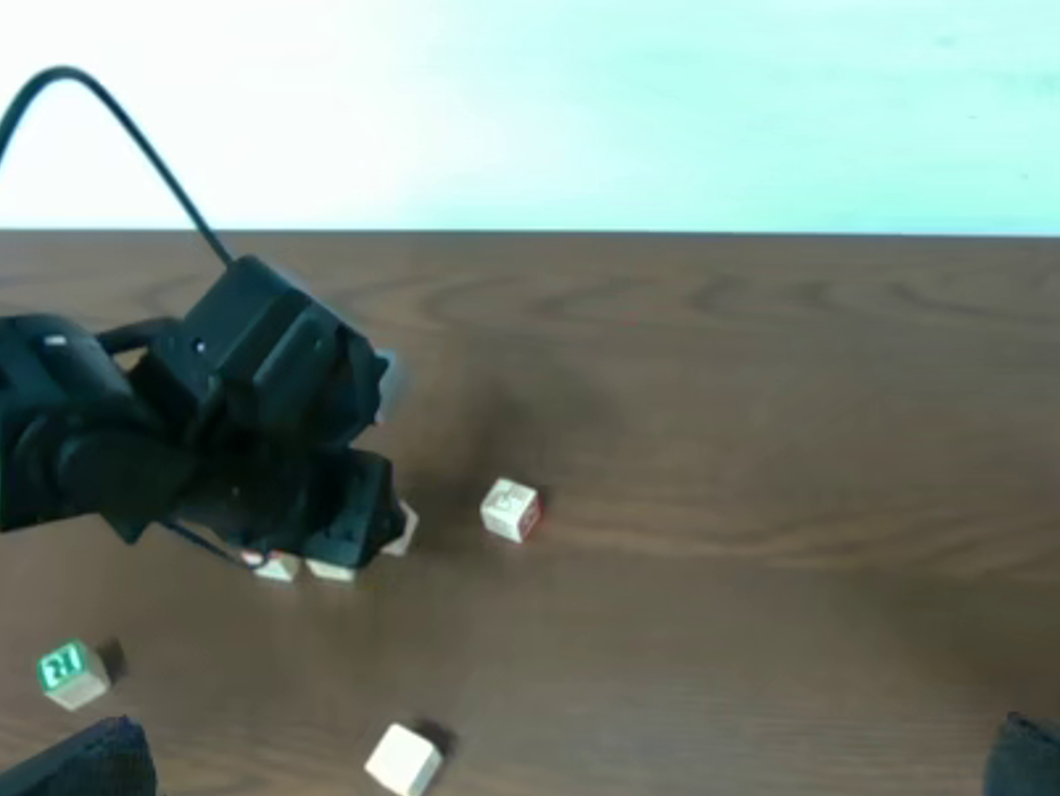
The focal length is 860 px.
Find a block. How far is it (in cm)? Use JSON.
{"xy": [402, 765], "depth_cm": 50.3}
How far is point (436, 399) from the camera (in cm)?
70.6
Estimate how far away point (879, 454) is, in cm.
63.0
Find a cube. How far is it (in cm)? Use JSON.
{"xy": [75, 681], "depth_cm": 55.7}
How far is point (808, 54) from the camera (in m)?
0.677
